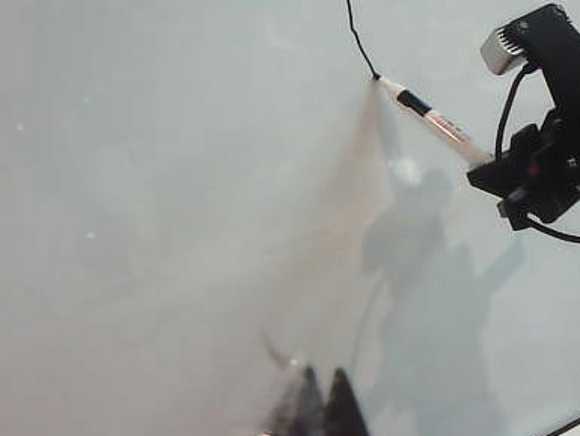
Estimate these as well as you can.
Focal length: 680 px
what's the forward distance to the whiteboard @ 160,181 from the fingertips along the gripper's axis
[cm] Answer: 34 cm
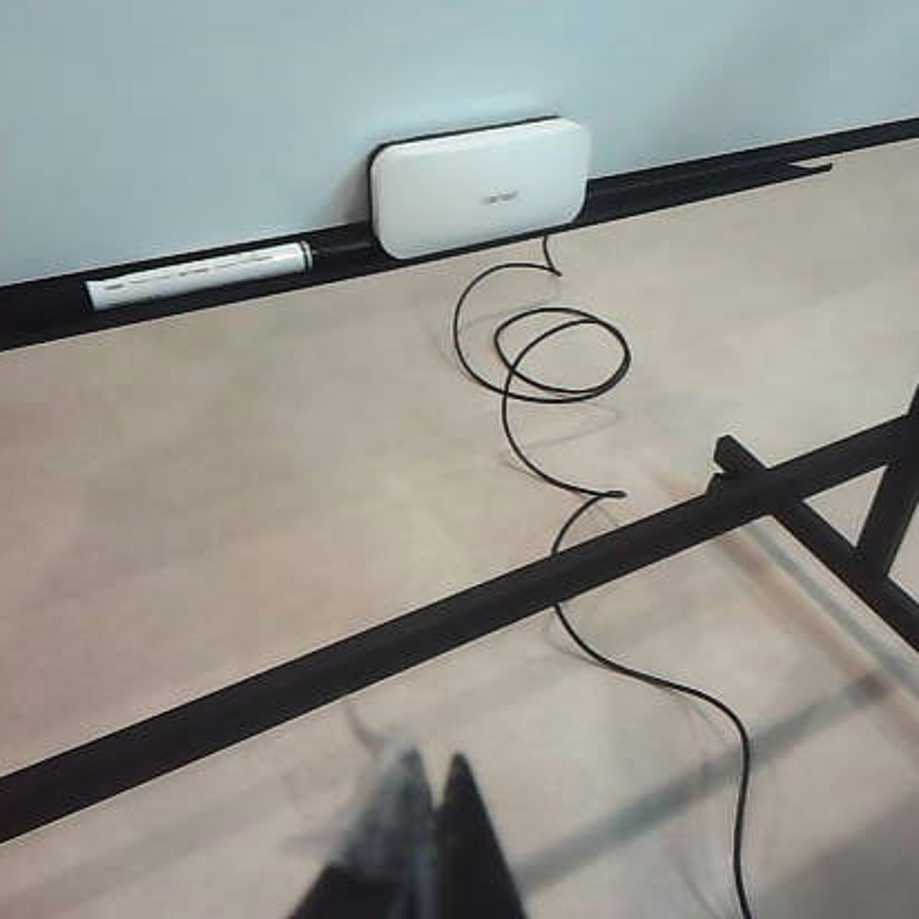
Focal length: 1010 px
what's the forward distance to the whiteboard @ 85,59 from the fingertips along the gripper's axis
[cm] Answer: 38 cm
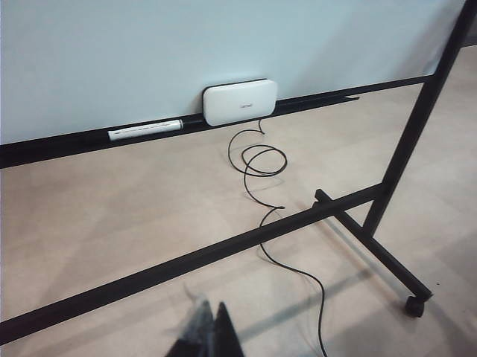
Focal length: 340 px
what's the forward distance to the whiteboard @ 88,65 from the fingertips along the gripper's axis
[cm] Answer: 37 cm
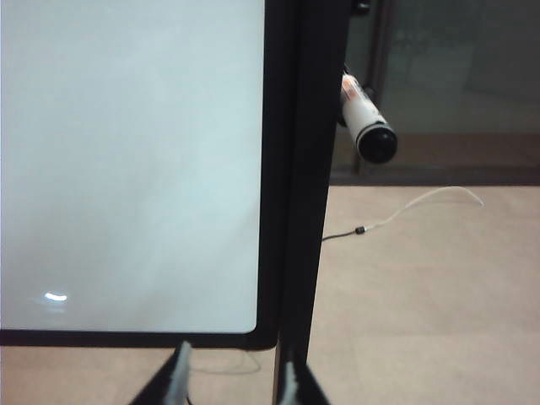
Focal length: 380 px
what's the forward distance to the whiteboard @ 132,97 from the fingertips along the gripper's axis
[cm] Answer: 13 cm
